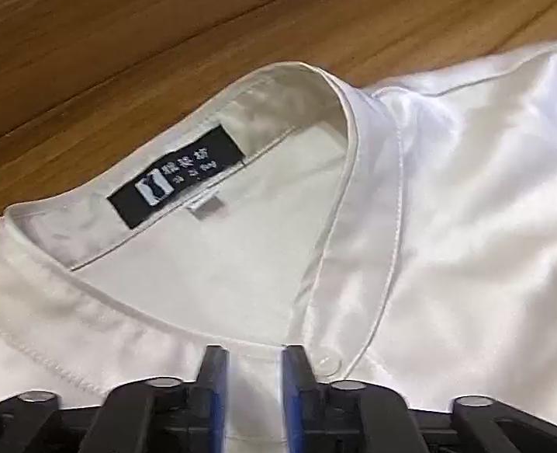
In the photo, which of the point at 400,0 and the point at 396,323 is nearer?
the point at 396,323

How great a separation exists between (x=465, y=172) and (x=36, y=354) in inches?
6.79

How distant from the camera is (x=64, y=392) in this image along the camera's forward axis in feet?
0.521

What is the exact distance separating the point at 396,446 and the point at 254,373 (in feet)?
0.336

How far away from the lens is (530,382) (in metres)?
0.179

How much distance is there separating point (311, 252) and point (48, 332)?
92 mm

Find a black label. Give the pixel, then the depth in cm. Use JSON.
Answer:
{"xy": [178, 176], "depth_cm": 21.4}

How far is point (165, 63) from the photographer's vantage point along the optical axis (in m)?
0.256

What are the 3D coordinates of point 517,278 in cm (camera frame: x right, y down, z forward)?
(8.8, 2.0, 20.1)

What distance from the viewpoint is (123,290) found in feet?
0.611

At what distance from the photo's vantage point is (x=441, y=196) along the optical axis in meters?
0.217

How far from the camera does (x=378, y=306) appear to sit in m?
0.190

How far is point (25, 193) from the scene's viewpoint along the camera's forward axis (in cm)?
21.1

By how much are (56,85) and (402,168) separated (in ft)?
0.483

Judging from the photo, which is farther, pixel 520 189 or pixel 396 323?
pixel 520 189

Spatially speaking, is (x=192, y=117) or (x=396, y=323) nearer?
(x=396, y=323)

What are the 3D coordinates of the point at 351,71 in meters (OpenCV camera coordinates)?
(0.034, -0.072, 0.262)

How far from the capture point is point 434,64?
27.1 centimetres
